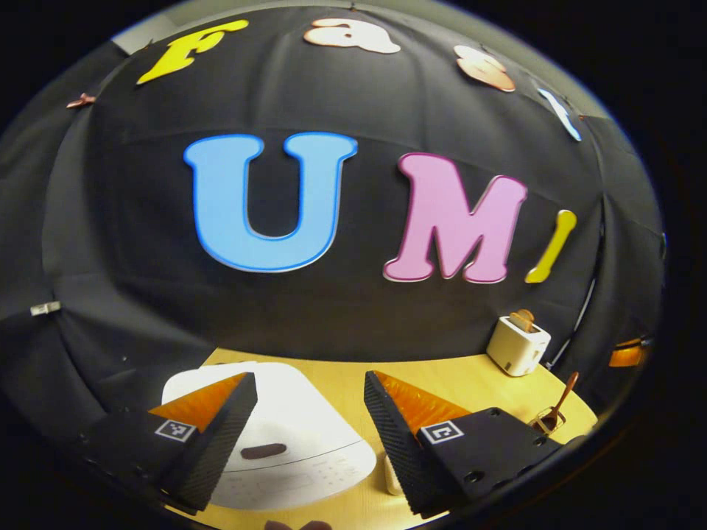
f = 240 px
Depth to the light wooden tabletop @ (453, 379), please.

Approximately 23.5 in

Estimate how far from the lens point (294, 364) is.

Approximately 23.8 in

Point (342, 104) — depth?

Approximately 14.0 in

